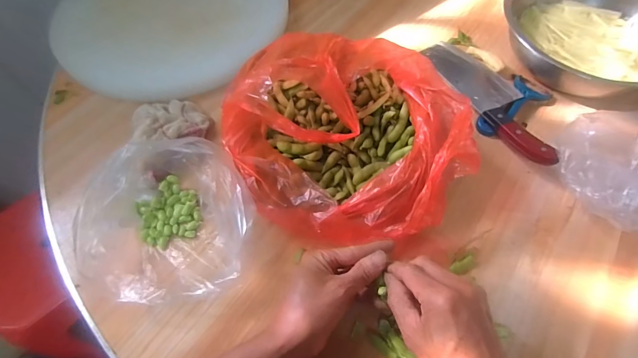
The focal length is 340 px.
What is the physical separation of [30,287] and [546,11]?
44.04 inches

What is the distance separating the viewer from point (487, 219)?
44.6 cm

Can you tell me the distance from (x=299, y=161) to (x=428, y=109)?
168 millimetres

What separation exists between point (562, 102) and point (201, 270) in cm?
58.4

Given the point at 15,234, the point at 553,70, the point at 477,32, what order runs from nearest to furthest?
the point at 553,70 → the point at 477,32 → the point at 15,234

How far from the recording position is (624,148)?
1.450 feet

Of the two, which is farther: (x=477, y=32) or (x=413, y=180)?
(x=477, y=32)

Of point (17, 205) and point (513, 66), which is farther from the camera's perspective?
point (17, 205)

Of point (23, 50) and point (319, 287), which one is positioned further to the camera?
point (23, 50)

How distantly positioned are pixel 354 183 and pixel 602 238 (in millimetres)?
316

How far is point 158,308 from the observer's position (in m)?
0.40

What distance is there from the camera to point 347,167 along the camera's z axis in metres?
0.46

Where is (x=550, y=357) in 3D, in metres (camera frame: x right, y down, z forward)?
(0.246, 0.189, 0.366)

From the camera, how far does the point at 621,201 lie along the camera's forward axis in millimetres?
373

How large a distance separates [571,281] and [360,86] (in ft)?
1.16

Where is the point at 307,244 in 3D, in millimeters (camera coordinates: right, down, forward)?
(-15, 82, 428)

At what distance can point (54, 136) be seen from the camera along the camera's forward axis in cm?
51.2

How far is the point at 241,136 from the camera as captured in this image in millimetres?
436

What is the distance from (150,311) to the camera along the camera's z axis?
1.313 feet

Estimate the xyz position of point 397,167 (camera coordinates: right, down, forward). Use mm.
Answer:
(93, -13, 406)

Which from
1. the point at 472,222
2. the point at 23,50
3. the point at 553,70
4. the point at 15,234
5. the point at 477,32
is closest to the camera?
the point at 472,222

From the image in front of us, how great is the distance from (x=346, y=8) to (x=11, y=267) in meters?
0.85

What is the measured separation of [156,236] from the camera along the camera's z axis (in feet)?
1.43
